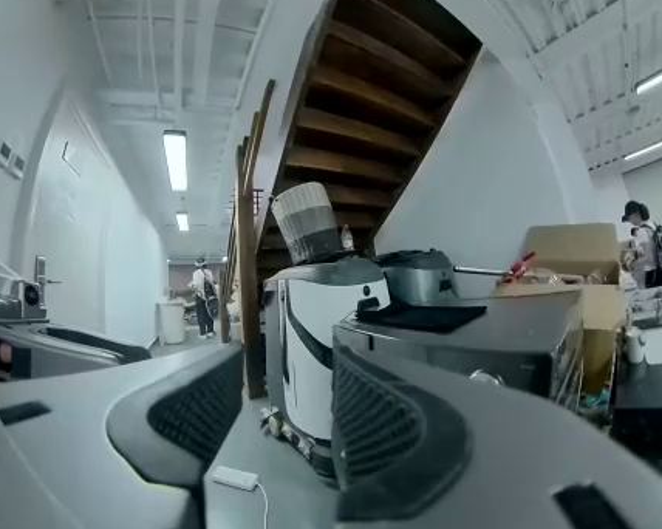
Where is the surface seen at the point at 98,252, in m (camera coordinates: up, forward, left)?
(0.035, 1.312, 1.830)

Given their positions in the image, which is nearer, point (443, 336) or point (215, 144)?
point (443, 336)

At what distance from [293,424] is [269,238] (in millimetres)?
1424

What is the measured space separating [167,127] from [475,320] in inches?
93.78

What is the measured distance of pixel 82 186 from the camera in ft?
3.222

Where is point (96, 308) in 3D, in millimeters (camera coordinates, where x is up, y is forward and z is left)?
(-412, 1276, 1781)

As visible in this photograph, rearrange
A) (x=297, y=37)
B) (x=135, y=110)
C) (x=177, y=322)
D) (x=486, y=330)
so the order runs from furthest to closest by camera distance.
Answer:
(x=177, y=322) > (x=135, y=110) > (x=297, y=37) > (x=486, y=330)

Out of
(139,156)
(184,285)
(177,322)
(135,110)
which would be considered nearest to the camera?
(135,110)

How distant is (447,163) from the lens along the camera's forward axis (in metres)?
1.728

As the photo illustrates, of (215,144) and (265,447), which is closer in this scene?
(265,447)

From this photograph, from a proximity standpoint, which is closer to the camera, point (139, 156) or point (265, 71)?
point (265, 71)

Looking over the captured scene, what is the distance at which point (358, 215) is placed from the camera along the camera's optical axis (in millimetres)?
2253

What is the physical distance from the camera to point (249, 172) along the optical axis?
5.984ft

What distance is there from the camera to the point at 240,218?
192.9cm

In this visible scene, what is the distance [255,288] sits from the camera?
195.1cm

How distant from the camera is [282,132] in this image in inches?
52.05

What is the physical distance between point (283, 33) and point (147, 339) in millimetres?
3970

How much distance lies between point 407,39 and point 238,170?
1.717 meters

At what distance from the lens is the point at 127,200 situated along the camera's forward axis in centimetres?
190.5

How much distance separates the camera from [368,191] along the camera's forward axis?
207.0 centimetres

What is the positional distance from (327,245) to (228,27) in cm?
153.8

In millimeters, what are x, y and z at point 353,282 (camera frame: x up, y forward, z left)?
(-85, 1120, -107)

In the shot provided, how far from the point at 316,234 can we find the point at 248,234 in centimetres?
93.3
